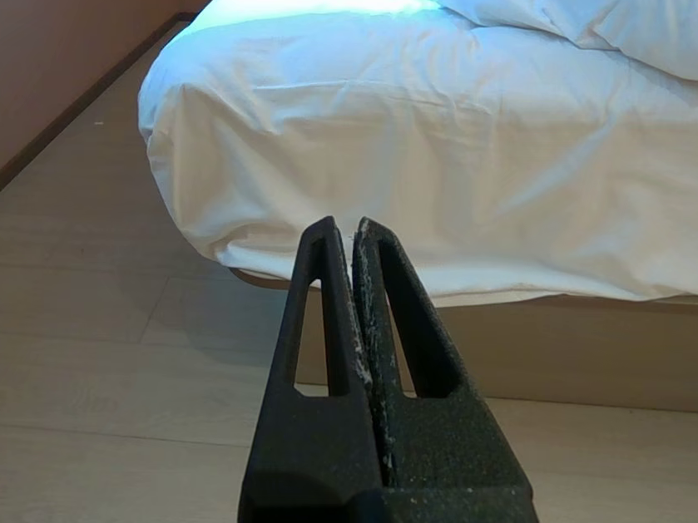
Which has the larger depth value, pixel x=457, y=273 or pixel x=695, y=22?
pixel x=457, y=273
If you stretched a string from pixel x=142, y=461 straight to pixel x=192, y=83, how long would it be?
573 mm
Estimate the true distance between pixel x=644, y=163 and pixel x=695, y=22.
140 mm
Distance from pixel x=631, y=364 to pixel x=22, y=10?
1696 mm
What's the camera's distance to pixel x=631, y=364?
859 mm
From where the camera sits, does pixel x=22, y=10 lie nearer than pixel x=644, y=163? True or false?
false
